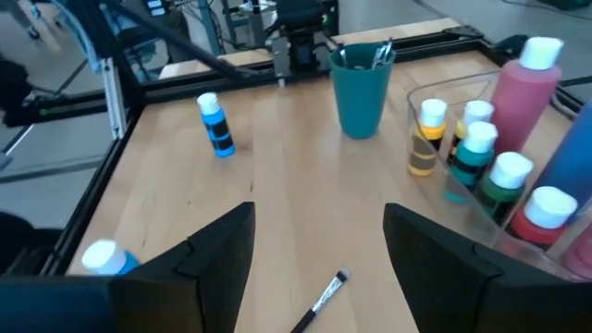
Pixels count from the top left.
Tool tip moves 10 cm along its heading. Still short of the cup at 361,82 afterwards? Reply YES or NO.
YES
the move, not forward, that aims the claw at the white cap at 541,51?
right by 22 cm, up by 6 cm
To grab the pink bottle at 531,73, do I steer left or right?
right
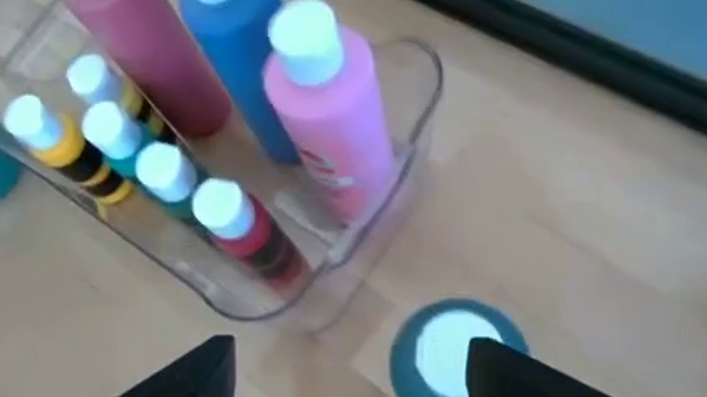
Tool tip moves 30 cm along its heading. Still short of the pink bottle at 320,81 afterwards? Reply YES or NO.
NO
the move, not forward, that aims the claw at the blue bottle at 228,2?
left by 5 cm, up by 8 cm
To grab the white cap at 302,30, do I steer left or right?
left
